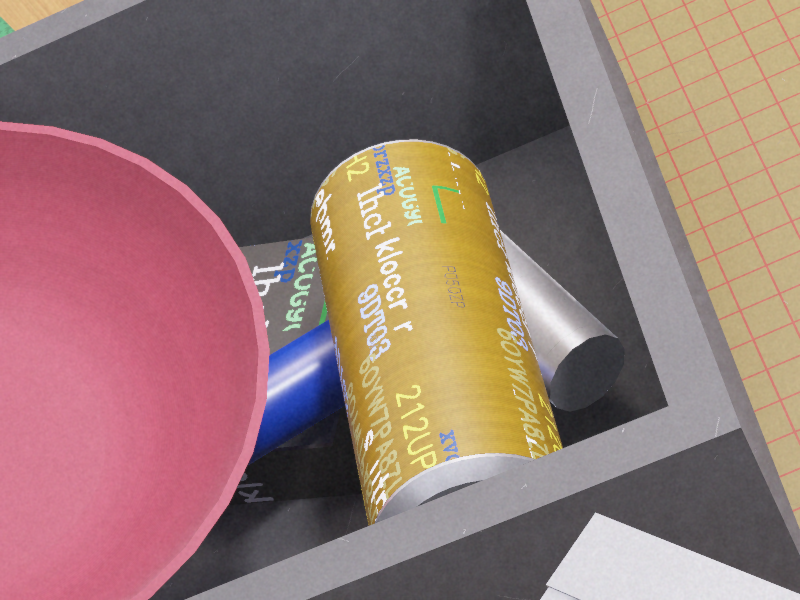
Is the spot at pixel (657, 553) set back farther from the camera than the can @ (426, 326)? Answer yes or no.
No.

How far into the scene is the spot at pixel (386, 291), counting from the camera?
About 0.595 m from the camera.

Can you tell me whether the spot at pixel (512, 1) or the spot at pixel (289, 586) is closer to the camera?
That's the spot at pixel (289, 586).

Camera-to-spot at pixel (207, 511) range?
About 0.590 m from the camera.

